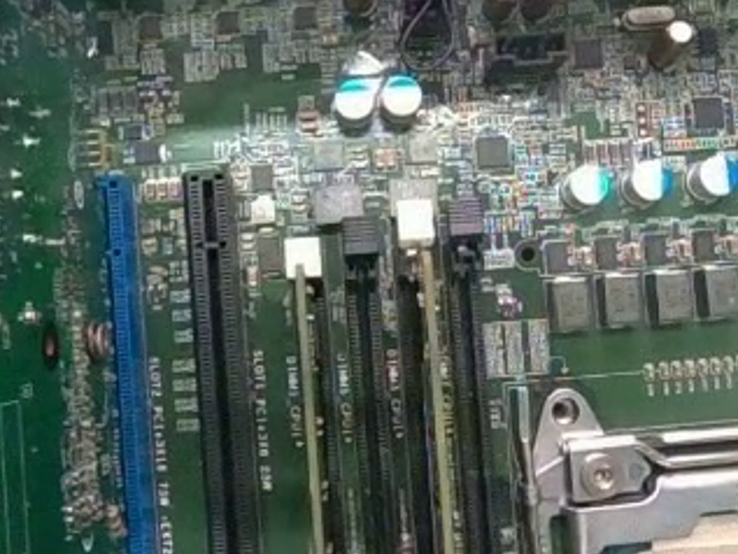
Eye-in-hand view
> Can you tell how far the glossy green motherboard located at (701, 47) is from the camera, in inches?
Roughly 7.5 in from the viewpoint.
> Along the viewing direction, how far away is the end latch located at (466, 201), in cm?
Somewhere near 17.1 cm.
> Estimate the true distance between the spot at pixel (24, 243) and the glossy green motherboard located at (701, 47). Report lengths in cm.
13.9 cm
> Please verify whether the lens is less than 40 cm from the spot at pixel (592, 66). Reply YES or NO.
YES
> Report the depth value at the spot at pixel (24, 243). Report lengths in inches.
I'd say 5.2 in.
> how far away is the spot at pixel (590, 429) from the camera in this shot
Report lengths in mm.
185 mm, roughly.
